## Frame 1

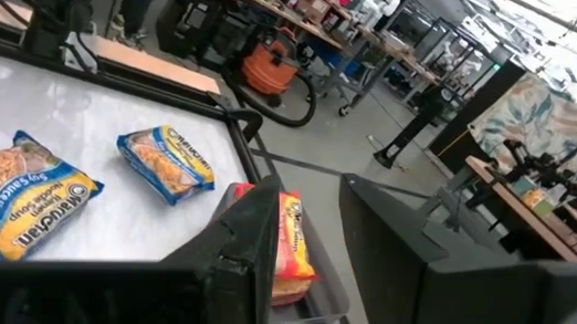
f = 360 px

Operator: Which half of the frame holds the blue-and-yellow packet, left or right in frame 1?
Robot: left
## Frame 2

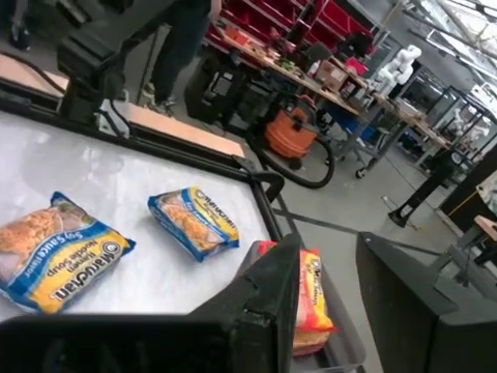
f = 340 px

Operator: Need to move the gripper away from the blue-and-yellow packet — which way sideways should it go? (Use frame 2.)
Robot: right
